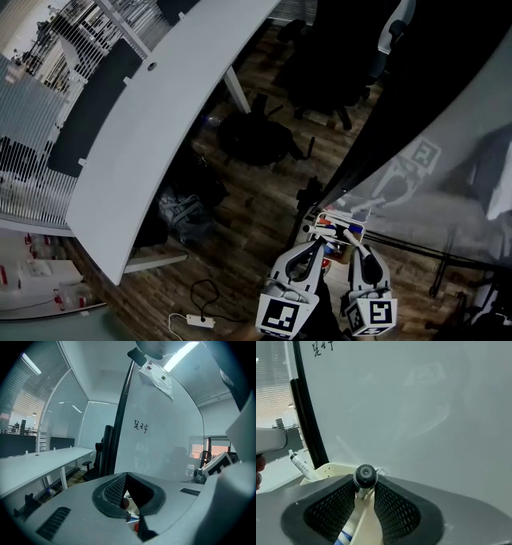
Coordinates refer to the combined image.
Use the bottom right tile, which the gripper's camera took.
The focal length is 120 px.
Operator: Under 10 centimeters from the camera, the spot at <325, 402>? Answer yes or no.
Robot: No
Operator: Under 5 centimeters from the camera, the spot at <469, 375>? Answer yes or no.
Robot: No
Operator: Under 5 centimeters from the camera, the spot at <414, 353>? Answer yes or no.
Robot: No
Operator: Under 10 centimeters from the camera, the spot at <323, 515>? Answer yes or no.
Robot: Yes
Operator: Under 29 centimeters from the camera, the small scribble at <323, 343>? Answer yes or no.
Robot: Yes
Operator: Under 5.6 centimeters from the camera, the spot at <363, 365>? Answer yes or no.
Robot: No
